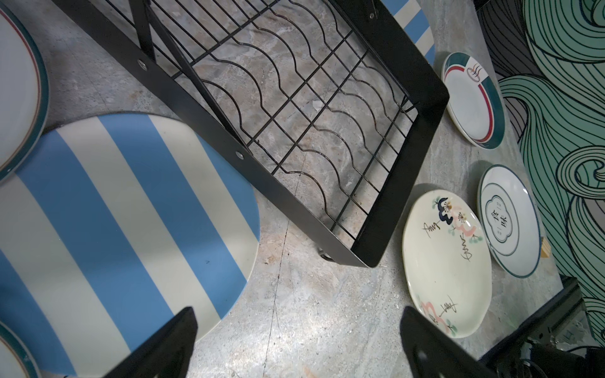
Pixel (210,227) appears at a camera distance of 20.8 cm.
The picture puts the blue-and-cream striped round plate at (114,213) at a depth of 18.1 cm.
Going straight from pixel (224,193) to the blue-and-cream striped round plate at (114,213) covers 9.1 cm.
Pixel (233,233) sits 21.4 cm from the camera.
